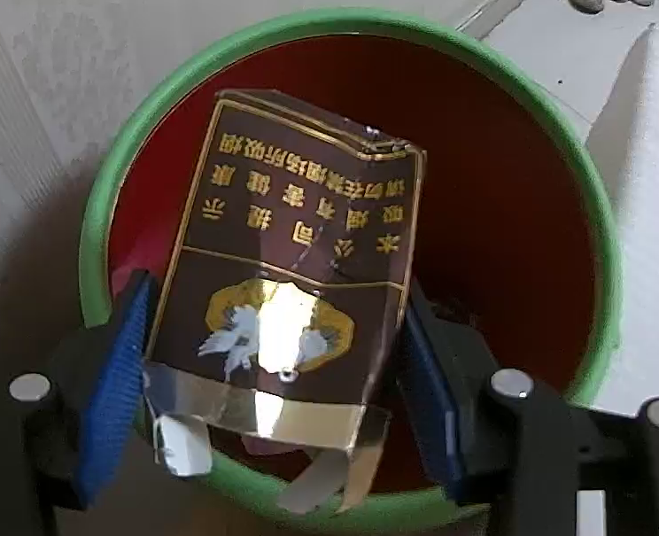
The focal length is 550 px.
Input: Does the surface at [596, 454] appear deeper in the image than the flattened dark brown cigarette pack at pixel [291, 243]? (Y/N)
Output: N
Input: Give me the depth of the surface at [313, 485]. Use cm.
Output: Roughly 10.5cm.
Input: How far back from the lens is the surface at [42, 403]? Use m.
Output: Looks like 0.075m.
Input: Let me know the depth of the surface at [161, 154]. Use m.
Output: Roughly 0.254m from the viewpoint.
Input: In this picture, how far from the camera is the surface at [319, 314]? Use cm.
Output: I'd estimate 10.5cm.
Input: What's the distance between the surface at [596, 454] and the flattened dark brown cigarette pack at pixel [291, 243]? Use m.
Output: 0.069m or so.
